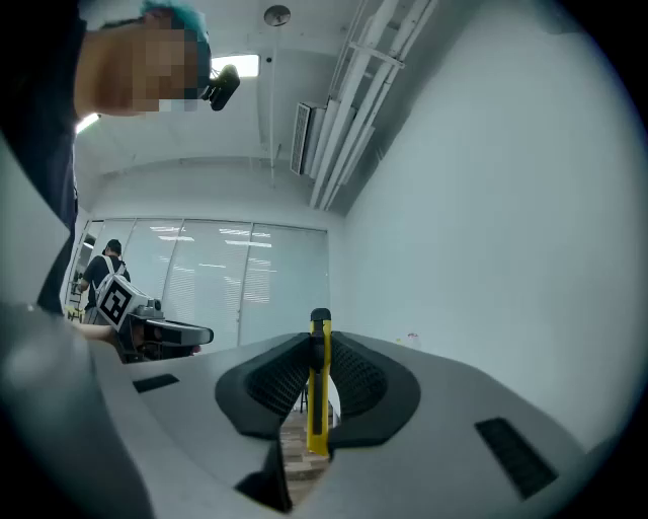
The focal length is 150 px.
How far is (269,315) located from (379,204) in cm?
182.6

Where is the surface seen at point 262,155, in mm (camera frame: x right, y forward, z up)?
(-1019, 2173, 1694)

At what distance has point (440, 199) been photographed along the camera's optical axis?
787mm

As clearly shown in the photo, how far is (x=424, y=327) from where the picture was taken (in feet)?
2.685

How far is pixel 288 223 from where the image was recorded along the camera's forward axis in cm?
228.9

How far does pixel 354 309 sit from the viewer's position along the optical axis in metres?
1.804

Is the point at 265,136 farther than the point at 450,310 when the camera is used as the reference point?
Yes

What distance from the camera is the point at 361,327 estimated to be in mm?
1578

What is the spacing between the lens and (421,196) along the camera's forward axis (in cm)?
95.1

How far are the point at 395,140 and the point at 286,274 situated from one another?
79.89 inches

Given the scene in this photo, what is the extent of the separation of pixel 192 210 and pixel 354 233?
2620 mm

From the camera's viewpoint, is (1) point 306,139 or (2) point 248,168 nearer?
(1) point 306,139

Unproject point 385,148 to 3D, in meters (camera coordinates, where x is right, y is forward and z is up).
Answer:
(0.676, 1.415, 1.202)

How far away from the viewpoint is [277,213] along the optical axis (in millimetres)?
2326

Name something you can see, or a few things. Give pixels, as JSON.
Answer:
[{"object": "yellow utility knife", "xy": [318, 390]}]

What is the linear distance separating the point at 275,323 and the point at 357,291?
1.092 m

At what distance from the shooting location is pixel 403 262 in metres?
1.107

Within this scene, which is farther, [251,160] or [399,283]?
[251,160]
